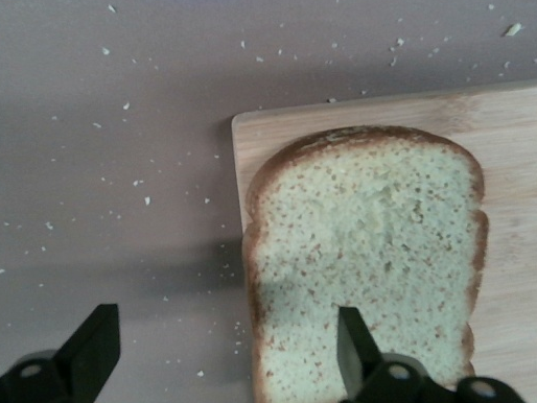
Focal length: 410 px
Operator: Where's the wooden cutting board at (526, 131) relative to you, gripper frame, all three ways, in mm?
Robot: Right 133 mm / up 76 mm / forward 26 mm.
